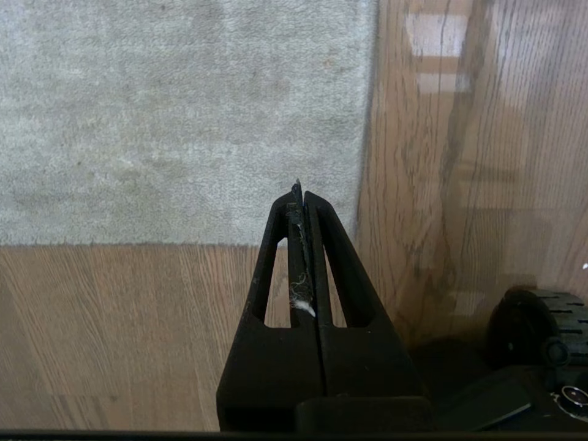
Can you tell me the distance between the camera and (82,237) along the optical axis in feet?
1.62

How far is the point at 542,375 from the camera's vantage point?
383mm

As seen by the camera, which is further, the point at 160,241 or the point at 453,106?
the point at 160,241

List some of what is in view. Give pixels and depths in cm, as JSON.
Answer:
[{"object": "wheel", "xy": [549, 318], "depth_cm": 46.1}]

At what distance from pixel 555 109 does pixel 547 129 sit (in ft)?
0.07

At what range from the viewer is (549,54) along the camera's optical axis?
436 millimetres

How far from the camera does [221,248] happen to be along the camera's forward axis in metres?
0.51

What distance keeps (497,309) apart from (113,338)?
54.9cm

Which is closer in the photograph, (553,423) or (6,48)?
(553,423)

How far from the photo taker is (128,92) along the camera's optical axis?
1.392 feet

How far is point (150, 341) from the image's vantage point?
57.1 centimetres

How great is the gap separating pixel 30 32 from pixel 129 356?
446mm

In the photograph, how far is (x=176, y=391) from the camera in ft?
2.01

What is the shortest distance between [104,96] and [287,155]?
214 millimetres

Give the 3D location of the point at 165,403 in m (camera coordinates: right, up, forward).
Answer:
(-0.210, -0.297, 0.622)

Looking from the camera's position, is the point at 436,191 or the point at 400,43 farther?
the point at 436,191

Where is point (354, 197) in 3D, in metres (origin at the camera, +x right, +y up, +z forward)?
(0.072, 0.027, 0.484)

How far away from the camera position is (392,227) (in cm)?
51.4
